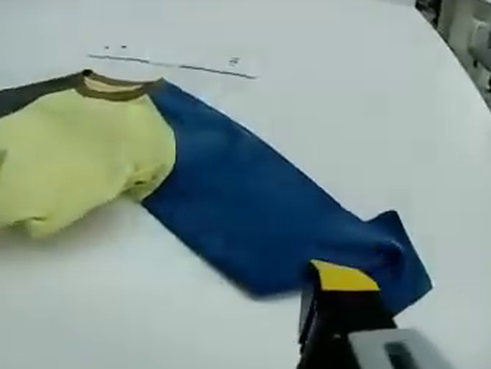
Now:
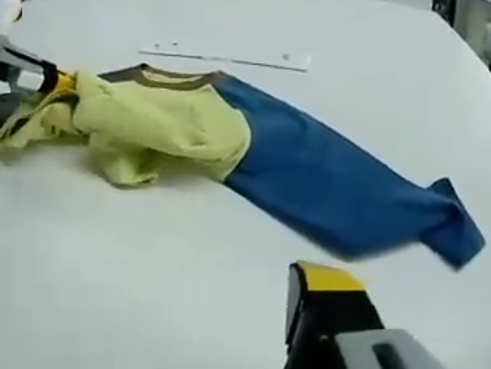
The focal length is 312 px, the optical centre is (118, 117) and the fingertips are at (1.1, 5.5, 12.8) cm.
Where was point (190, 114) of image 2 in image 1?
[120, 129]
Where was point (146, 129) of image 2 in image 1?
[74, 145]
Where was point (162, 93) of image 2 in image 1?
[98, 105]
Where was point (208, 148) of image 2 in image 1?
[131, 168]
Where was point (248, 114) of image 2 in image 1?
[178, 130]
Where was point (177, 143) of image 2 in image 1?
[101, 162]
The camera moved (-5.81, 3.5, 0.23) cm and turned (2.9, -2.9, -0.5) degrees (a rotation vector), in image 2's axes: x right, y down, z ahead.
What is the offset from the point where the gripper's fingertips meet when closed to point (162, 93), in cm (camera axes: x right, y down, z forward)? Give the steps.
Same point in image 1: (98, 105)
Lens distortion: small
Corrected for the turn = (98, 105) rotated by (-2.9, 2.9, 0.5) degrees = (114, 121)
Disparity in x = 114 - 162 = -48 px
Pixels from centre = 114 - 118 = -4 px
Depth = (focal length × move right - pixels from centre × move ahead) / disparity = (312 × (-5.81) - (-4) × 0.23) / (-48) = (-1812.72 - (-0.92)) / (-48) = -1811.8 / (-48) = 37.7 cm
Right of the camera = (x - centre x) × depth / focal length = (162 - 118) × 37.7 / 312 = 5.3 cm
Down from the camera = (y - centre y) × depth / focal length = (93 - 117) × 37.7 / 312 = -2.9 cm
Offset = (right, down, depth) - fingertips = (5.3, -2.9, 37.7) - (1.1, 5.5, 12.8) = (4.2, -8.4, 24.9) cm
Between the fingers? no
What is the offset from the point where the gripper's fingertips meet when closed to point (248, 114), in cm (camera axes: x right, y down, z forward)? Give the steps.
Same point in image 1: (178, 130)
Lens distortion: too large to triangulate
Depth ≈ 32.4 cm
Right of the camera ≈ 14.3 cm
Down from the camera ≈ -0.4 cm
Offset = (right, down, depth) - fingertips = (14.3, -0.4, 32.4) - (1.1, 5.5, 12.8) = (13.2, -5.9, 19.6) cm
Between the fingers? no
